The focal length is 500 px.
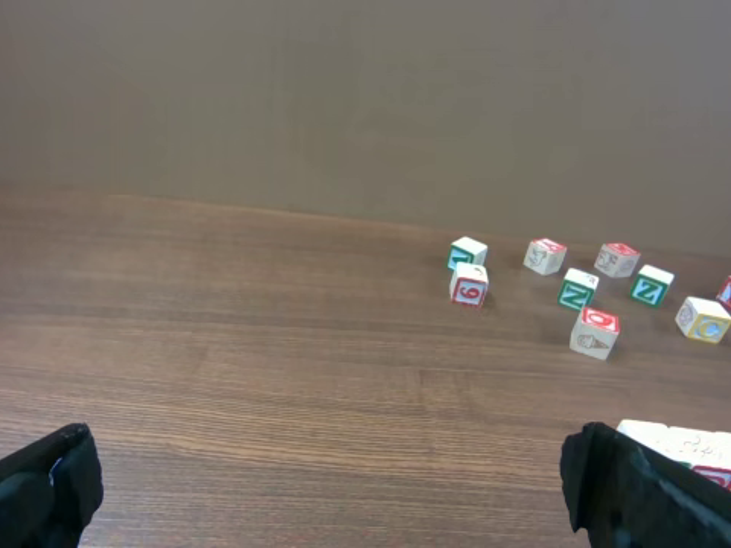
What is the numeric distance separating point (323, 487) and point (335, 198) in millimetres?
398

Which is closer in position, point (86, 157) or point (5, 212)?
point (5, 212)

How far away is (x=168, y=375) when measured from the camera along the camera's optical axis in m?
0.342

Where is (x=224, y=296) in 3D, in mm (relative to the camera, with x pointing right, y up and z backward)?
(-126, -20, -437)

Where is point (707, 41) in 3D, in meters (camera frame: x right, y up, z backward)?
(0.365, 0.248, -0.542)

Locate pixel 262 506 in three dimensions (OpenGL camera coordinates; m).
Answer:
(-0.056, -0.127, -0.266)

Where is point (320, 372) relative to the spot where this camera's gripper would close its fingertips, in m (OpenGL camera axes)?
(-0.028, -0.039, -0.273)

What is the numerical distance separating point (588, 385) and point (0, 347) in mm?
444

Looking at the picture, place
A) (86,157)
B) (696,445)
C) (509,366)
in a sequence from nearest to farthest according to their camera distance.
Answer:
(696,445) < (509,366) < (86,157)

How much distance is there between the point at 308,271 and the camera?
1.623 ft

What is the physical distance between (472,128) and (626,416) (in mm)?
350

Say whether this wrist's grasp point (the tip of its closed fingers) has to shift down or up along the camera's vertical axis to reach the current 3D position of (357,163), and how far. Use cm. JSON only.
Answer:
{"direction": "up", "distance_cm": 16.6}

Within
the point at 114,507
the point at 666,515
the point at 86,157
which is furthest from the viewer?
the point at 86,157

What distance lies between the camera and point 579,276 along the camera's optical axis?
50.1cm

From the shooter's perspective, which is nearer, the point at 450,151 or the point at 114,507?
the point at 114,507

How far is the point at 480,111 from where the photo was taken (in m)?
0.570

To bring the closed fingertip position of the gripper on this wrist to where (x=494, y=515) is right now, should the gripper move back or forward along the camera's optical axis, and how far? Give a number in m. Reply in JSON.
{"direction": "forward", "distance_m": 0.188}

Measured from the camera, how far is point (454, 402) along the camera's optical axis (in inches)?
14.10

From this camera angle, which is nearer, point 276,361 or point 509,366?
point 276,361

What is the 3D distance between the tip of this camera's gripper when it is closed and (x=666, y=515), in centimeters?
5.4

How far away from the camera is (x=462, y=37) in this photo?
1.738ft

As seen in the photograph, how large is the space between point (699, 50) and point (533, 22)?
0.611 feet

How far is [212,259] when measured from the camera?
0.488 meters

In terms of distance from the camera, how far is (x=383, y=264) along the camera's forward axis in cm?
52.9

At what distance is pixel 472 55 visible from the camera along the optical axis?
1.768ft

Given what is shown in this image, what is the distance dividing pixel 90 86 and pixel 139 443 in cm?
43.8

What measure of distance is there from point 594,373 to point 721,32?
407mm
